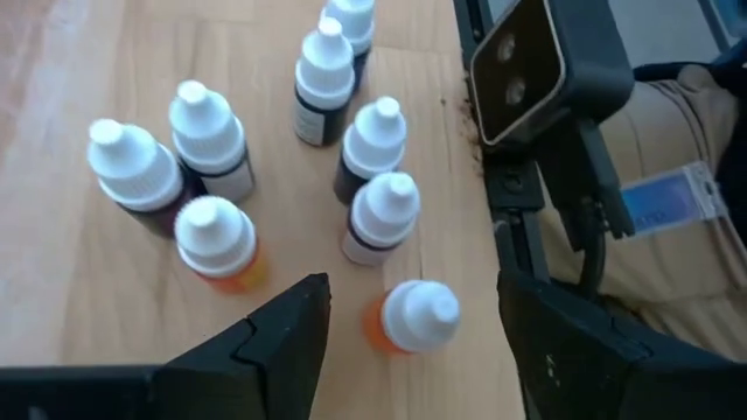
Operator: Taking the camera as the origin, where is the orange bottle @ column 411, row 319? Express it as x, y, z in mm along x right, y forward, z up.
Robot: 8, 85, -24
